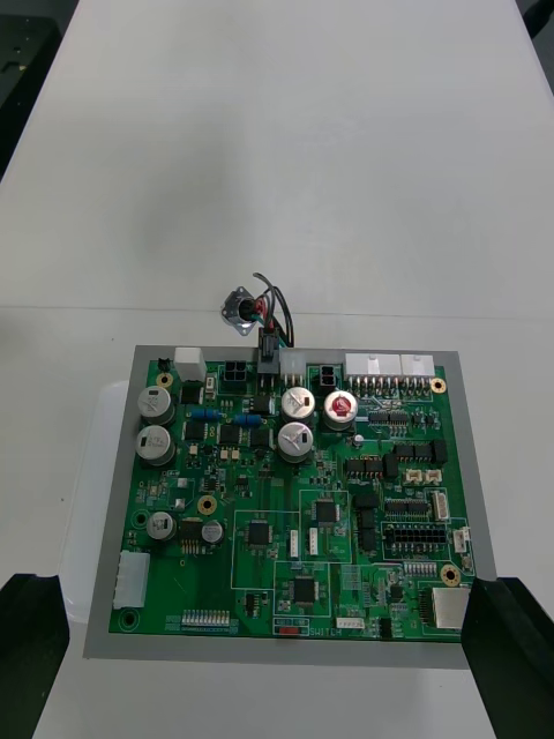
closer: the surface at (507, 353) or the surface at (462, 420) ... the surface at (462, 420)
the surface at (136, 367) z-depth ... 27 cm
the surface at (209, 350) or the surface at (321, 274) farther away ... the surface at (321, 274)
depth of the surface at (218, 226) ... 51 cm
the surface at (421, 281) camera distance ... 47 cm
Euclidean distance the surface at (218, 226) to the surface at (209, 350) ... 29 cm
direct distance the surface at (136, 367)–the surface at (421, 281) ... 33 cm
